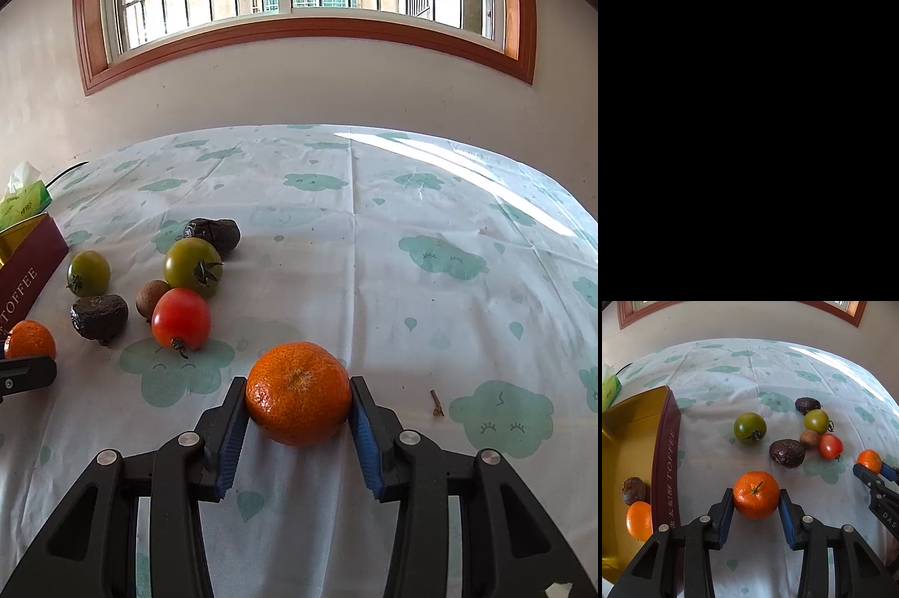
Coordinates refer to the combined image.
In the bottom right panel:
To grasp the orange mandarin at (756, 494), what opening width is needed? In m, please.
Around 0.036 metres across.
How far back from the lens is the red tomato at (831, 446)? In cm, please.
14.9 centimetres, roughly.
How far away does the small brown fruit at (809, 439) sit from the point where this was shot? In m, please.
0.158 metres, roughly.
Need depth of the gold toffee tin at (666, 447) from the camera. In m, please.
Roughly 0.120 metres from the viewpoint.
